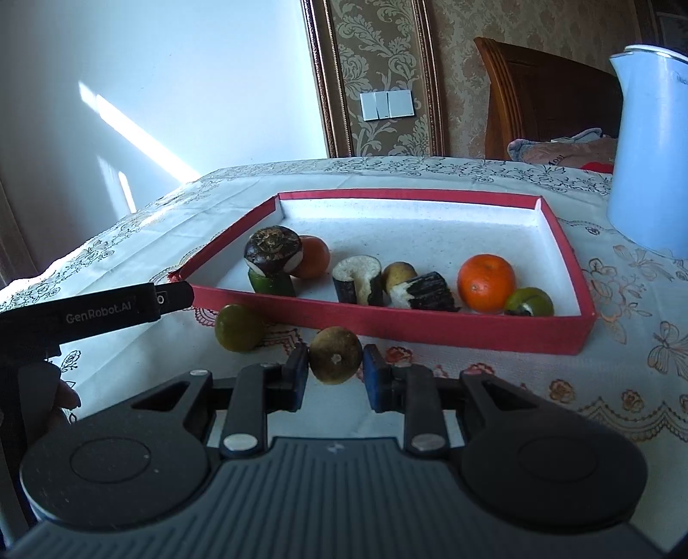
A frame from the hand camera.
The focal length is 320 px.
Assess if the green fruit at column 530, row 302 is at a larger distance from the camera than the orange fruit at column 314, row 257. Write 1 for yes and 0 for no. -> 0
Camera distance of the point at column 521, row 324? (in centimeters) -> 15.5 centimeters
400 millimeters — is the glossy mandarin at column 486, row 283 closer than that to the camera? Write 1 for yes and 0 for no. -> 1
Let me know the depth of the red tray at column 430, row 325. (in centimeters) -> 17.9 centimeters
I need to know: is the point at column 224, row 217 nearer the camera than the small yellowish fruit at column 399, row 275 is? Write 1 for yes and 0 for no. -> 0
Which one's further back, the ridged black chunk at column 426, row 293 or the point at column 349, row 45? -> The point at column 349, row 45
